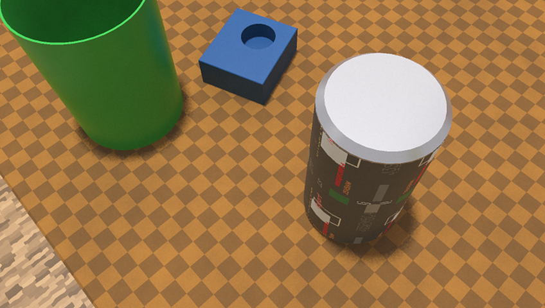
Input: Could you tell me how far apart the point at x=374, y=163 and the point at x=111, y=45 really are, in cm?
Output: 15.9 cm
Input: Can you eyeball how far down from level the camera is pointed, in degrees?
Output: 60°
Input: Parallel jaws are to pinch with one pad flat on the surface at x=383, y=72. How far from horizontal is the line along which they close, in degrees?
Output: 90°
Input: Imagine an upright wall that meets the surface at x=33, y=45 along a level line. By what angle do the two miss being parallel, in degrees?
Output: 0°
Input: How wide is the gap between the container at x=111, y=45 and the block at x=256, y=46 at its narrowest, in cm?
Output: 1.9 cm
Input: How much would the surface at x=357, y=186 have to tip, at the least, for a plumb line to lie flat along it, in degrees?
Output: 0°
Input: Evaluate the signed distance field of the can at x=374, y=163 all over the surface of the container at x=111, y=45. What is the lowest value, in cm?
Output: 11.2 cm
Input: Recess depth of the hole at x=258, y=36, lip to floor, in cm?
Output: 1.5 cm
